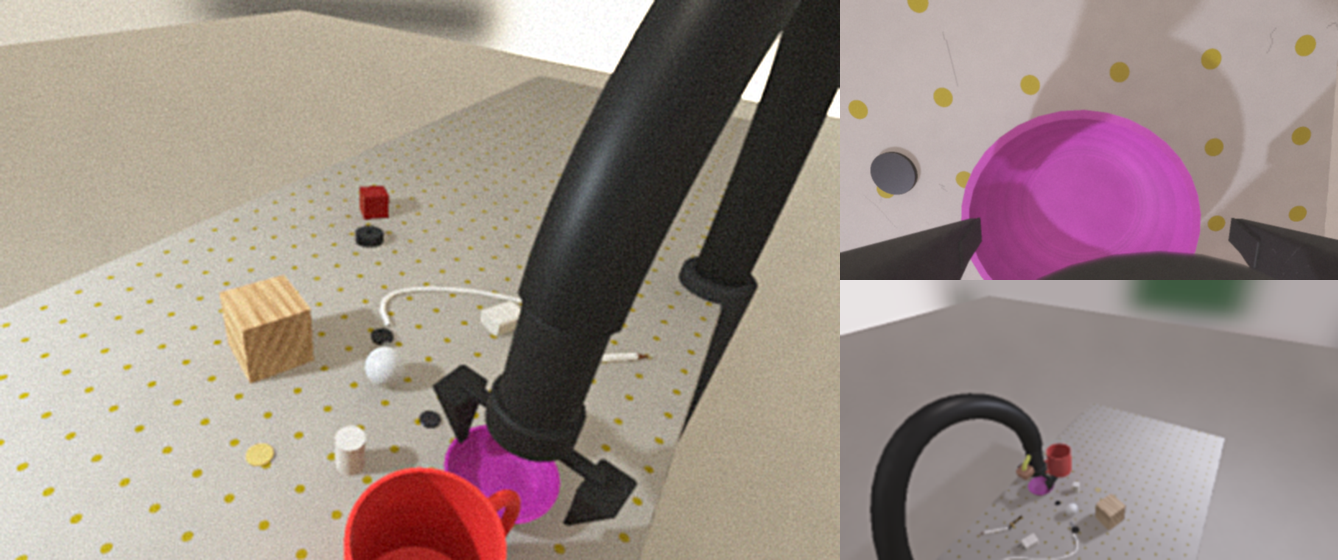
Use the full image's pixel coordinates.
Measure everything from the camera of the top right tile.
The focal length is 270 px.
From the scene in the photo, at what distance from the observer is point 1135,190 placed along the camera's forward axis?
117mm

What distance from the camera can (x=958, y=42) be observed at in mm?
108

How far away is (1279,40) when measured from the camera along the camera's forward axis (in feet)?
0.349

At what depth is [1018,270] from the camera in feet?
0.380

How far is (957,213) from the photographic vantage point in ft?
0.411

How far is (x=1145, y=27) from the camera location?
0.347ft

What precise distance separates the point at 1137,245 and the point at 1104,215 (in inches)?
0.78

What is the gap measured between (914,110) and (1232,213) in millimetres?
148

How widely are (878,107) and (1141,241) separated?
0.127m

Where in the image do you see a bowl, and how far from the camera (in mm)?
[1077,195], 118 mm

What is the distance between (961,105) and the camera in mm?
113

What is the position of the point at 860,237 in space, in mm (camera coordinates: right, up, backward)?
(-109, -46, -128)

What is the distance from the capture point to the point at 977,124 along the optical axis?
11.5 cm

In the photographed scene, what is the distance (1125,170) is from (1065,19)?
66mm

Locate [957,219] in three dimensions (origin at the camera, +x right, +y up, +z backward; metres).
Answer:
(-0.062, -0.037, -0.126)

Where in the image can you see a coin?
(894, 173)
